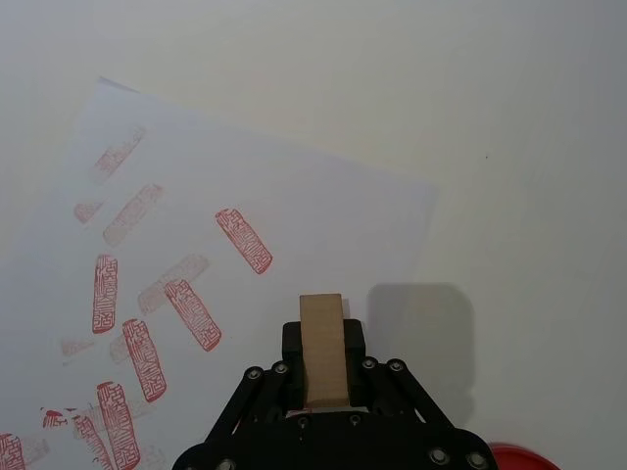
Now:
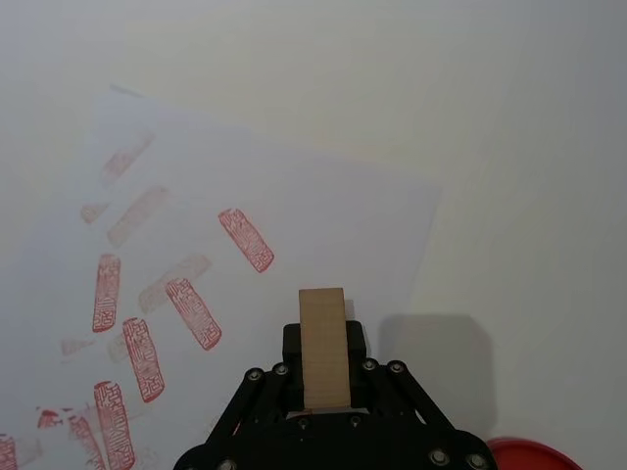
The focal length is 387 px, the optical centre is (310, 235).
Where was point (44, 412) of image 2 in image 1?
[48, 412]
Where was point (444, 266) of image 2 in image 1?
[439, 267]
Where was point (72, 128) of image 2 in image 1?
[61, 122]
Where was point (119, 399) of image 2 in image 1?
[122, 399]
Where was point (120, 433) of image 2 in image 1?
[125, 432]
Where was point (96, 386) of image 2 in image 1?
[99, 386]
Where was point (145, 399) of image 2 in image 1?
[148, 399]
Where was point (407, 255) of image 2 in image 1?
[403, 256]
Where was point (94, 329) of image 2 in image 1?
[94, 330]
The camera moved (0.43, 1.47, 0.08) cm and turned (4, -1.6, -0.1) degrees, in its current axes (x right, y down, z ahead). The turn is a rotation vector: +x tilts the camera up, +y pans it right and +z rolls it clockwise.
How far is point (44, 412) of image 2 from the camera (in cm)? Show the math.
Same point in image 1: (48, 412)
Lens distortion: small
With the camera's turn undone = (48, 412) rotated by (-4, 1.6, 0.1) degrees = (54, 442)
Disparity in y = 442 - 412 = 30 px
Pixels from centre = 442 - 235 = 207 px
Depth = (focal length * move down - pixels from centre * move ahead) / disparity = (387 * 1.47 - 207 * 0.08) / 30 = (568.89 - 16.56) / 30 = 552.33 / 30 = 18.4 cm
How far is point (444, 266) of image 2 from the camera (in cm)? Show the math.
Same point in image 1: (439, 267)
Lens distortion: small
With the camera's turn undone = (439, 267) rotated by (-4, 1.6, 0.1) degrees = (452, 295)
Disparity in y = 295 - 266 = 29 px
Pixels from centre = 295 - 235 = 60 px
Depth = (focal length * move down - pixels from centre * move ahead) / disparity = (387 * 1.47 - 60 * 0.08) / 29 = (568.89 - 4.8) / 29 = 564.09 / 29 = 19.5 cm
